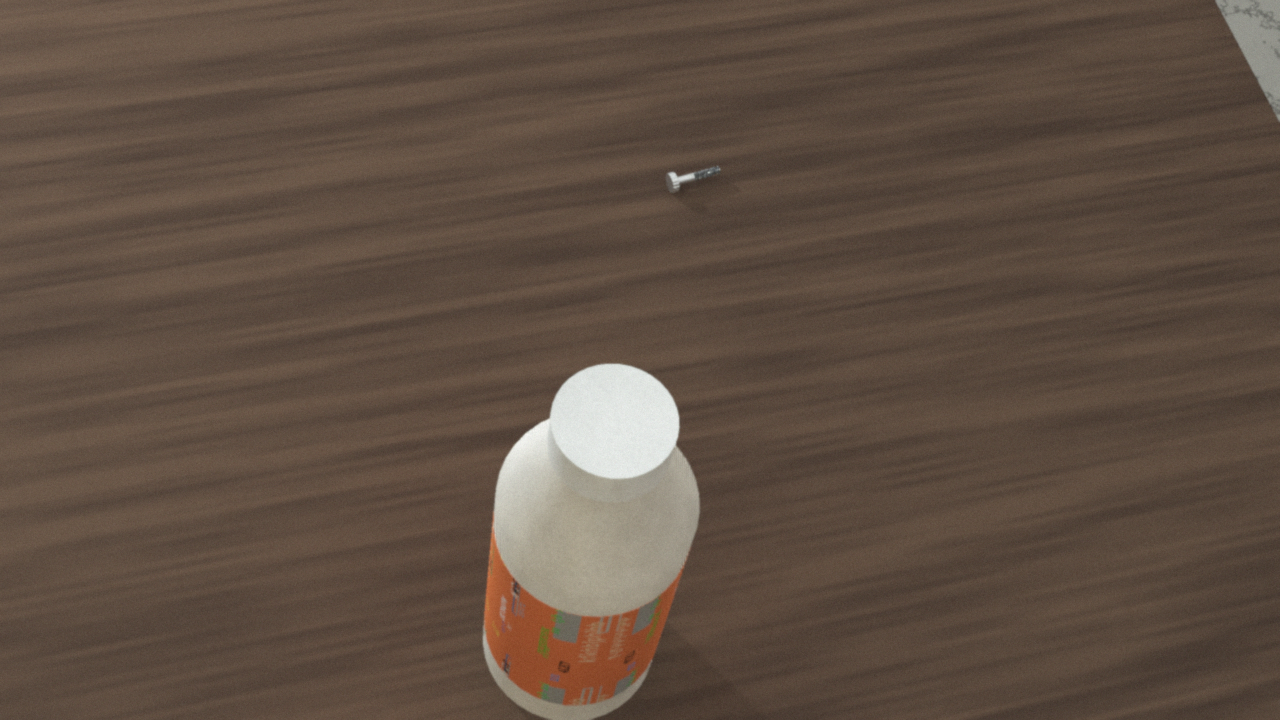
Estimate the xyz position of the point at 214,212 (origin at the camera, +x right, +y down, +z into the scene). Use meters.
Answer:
(-0.144, -0.050, 0.585)

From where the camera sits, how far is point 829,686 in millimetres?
525

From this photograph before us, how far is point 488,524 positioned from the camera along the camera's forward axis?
0.539 meters

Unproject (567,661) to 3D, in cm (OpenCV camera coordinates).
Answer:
(-2.0, 8.1, 46.7)

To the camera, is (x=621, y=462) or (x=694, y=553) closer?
(x=621, y=462)

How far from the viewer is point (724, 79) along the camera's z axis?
2.092ft

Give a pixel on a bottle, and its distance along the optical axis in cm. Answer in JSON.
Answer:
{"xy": [588, 545], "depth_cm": 41.6}

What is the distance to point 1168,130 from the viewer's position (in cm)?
64.9

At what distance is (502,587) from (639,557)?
0.051m

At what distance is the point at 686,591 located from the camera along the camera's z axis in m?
0.536

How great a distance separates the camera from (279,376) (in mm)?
557

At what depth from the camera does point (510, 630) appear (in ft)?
1.542

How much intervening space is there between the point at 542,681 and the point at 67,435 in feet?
0.569

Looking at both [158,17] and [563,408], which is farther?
[158,17]

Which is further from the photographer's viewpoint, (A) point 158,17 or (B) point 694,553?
(A) point 158,17

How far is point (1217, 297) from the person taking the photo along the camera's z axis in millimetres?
614

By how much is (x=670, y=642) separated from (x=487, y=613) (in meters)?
0.065

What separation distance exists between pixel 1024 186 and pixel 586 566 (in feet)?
0.926
